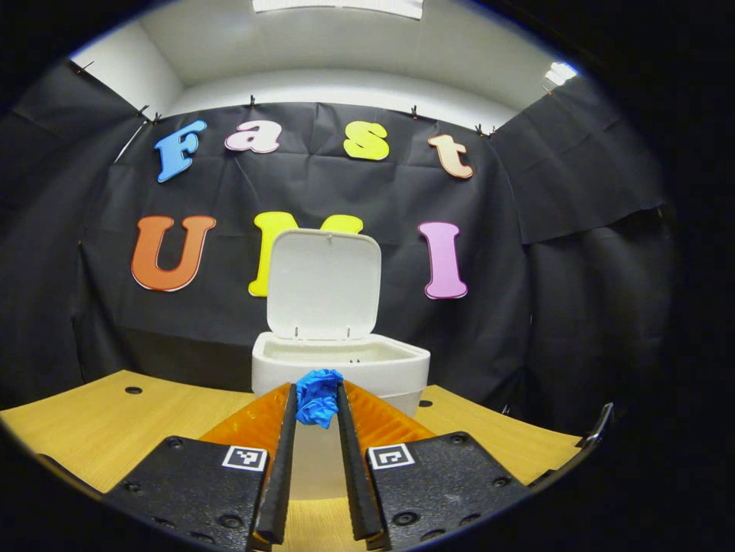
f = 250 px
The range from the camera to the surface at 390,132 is 872 millimetres.
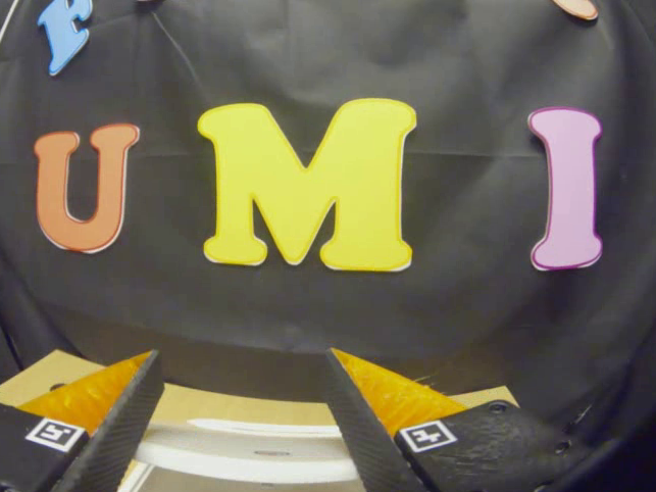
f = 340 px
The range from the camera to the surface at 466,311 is 530 millimetres.
